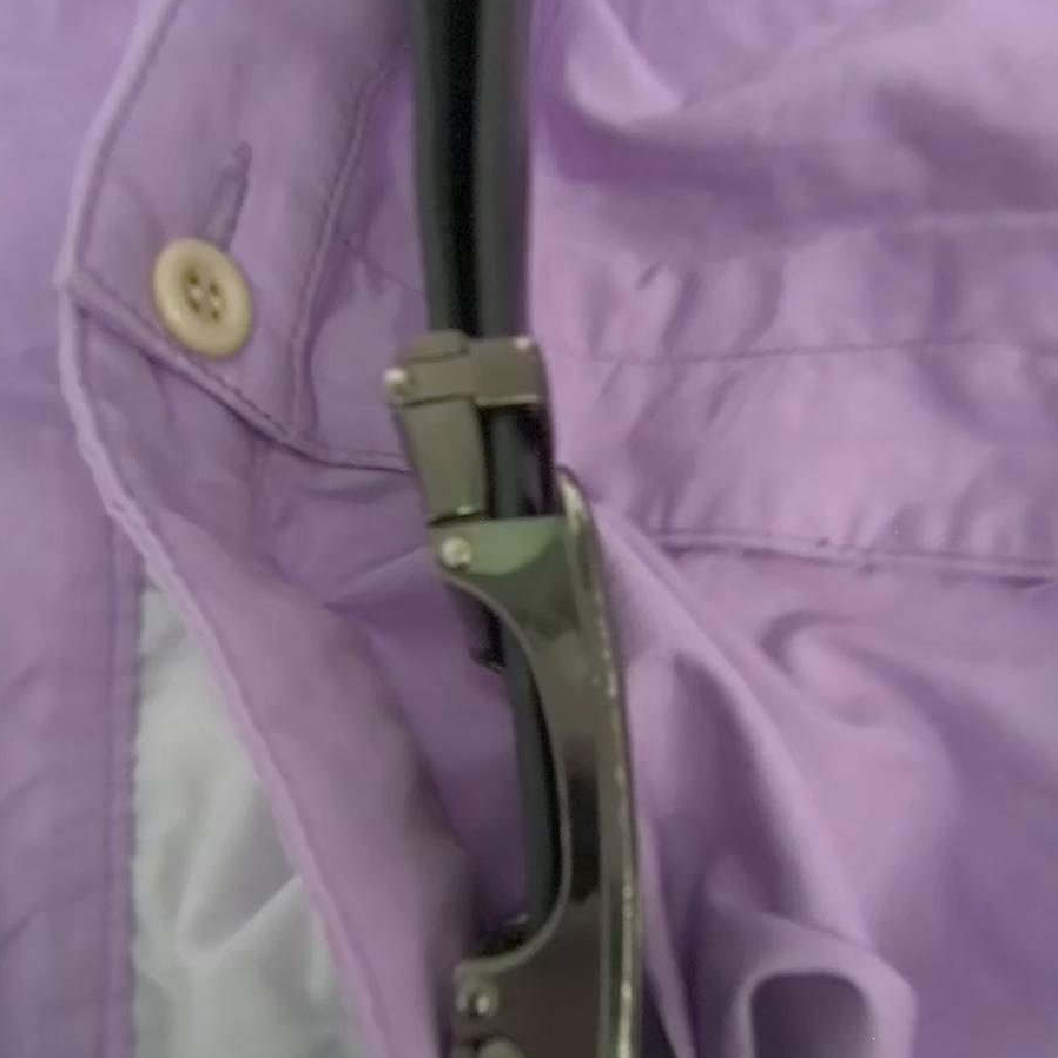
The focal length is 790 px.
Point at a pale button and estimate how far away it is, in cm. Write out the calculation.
Pixel: (203, 306)
Edges: (154, 304), (250, 291)
Apparent span = √((250 − 154)² + (304 − 291)²) = 97 px
Real span ≈ 1.3 cm
Distance = focal length × real span ÷ apparent span = 790 × 1.3 ÷ 97 = 10.6 cm
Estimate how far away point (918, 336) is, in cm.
9.8
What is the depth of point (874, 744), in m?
0.093
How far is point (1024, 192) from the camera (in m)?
0.096
